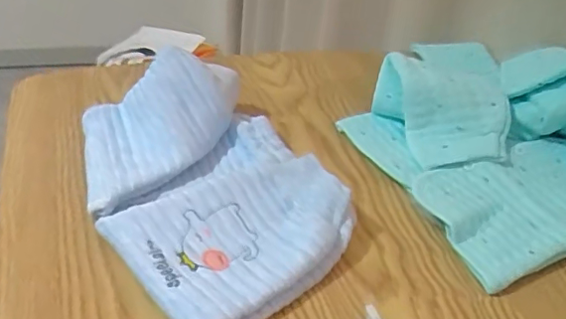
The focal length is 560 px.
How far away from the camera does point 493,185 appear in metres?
0.526

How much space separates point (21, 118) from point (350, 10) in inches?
41.42

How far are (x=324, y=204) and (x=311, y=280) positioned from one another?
0.060 m

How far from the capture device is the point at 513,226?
490 mm

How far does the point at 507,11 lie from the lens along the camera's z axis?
0.992 metres

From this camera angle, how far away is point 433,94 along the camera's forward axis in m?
0.568

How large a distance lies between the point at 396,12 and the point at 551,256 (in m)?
0.977

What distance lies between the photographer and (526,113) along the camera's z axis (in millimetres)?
603

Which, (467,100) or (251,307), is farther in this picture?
(467,100)

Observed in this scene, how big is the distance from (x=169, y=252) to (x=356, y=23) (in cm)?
119.1

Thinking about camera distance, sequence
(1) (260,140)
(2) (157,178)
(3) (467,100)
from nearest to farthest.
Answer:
(2) (157,178)
(1) (260,140)
(3) (467,100)

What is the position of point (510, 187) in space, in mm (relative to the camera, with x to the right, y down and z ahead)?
(213, 26, 526)

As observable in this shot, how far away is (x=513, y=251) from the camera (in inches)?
18.15

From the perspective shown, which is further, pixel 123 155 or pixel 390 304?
pixel 123 155

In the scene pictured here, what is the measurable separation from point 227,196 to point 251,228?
1.26 inches

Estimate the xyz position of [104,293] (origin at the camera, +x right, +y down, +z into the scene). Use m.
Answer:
(-0.125, 0.093, 0.390)

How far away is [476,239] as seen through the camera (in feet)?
1.556

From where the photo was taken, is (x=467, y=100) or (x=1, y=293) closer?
(x=1, y=293)

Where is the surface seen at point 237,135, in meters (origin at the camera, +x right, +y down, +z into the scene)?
(-0.043, -0.023, 0.531)

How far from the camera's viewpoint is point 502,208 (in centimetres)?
50.3

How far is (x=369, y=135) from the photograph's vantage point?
0.579m

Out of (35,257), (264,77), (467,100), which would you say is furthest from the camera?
(264,77)

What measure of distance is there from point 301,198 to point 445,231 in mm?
129
